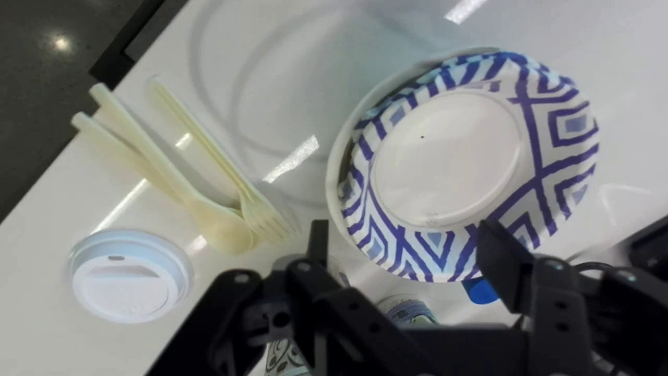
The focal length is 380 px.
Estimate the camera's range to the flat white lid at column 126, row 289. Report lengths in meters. approximately 0.30 m
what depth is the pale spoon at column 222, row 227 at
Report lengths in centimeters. approximately 28 cm
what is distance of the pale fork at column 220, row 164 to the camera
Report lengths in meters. approximately 0.27 m
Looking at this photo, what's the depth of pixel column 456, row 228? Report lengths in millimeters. approximately 279 mm
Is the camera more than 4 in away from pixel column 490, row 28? yes
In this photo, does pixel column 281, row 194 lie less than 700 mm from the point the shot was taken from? yes
